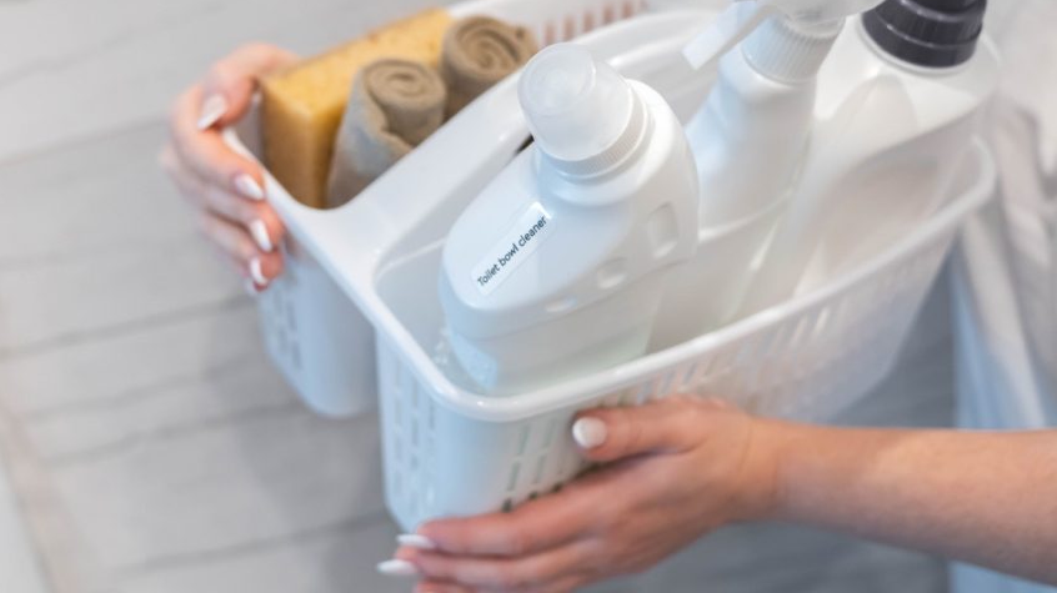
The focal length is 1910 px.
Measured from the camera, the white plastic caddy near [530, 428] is 927 millimeters away.
